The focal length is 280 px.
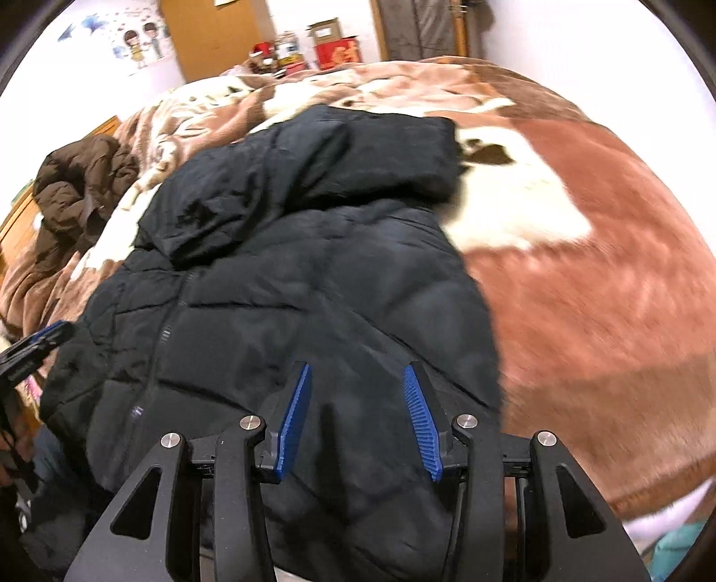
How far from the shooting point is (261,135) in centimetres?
29.3

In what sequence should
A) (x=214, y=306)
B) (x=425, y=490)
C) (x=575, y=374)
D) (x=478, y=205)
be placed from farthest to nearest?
(x=478, y=205) > (x=214, y=306) > (x=575, y=374) > (x=425, y=490)

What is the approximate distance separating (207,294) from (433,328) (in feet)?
0.631

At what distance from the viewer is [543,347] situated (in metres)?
0.161

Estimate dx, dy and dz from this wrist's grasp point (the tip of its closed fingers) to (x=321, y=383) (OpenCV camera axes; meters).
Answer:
(-0.021, 0.012, 0.027)

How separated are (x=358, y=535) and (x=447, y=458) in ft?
0.283

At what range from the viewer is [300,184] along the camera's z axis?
0.878ft

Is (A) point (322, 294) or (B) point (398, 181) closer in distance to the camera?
(A) point (322, 294)

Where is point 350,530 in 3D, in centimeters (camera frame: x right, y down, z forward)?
(-0.3, 11.6, 10.3)

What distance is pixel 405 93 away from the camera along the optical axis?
21.53 inches

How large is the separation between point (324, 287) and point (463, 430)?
0.153 m

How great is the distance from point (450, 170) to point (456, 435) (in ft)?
0.858

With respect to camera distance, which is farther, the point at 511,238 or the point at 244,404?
the point at 511,238

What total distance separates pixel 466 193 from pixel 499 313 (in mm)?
164

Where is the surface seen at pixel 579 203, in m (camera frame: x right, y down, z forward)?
(0.246, -0.107, 0.215)

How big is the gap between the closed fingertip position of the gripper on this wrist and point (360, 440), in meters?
0.035

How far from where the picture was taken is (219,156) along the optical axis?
0.910ft

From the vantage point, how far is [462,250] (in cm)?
24.5

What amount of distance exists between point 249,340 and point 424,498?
150 mm

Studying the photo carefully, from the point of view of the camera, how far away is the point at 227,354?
17.9 cm

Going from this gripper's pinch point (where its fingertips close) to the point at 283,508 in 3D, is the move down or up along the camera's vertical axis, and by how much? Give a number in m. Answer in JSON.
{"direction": "down", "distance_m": 0.076}

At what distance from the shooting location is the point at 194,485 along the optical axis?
0.057 metres

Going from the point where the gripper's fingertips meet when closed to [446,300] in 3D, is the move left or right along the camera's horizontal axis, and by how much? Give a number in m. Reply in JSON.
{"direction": "right", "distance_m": 0.050}

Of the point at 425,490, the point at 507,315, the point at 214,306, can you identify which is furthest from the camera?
the point at 214,306

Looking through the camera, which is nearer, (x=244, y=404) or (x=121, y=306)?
(x=244, y=404)

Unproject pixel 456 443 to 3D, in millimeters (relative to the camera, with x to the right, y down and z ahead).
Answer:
(30, 42, 70)

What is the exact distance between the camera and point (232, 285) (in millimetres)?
220
